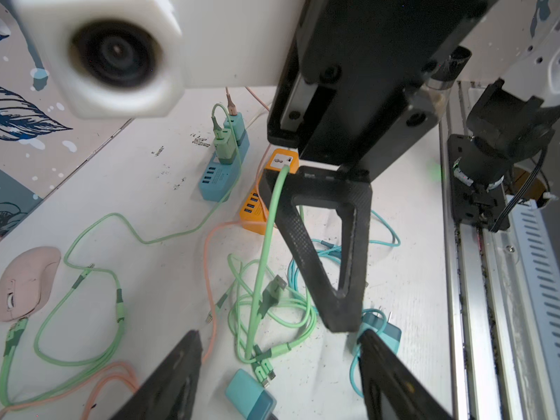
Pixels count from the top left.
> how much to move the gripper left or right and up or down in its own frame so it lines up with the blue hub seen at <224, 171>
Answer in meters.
left by 0.098 meters / down by 0.053 meters
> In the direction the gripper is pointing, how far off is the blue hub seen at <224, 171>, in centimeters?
34.4 centimeters
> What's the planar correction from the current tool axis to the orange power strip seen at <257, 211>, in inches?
left by 1.3 inches / down by 3.4 inches
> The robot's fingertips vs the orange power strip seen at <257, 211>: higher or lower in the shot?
lower
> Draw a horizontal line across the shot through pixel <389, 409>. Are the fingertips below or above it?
above
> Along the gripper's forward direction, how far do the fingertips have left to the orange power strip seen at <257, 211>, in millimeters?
264 millimeters
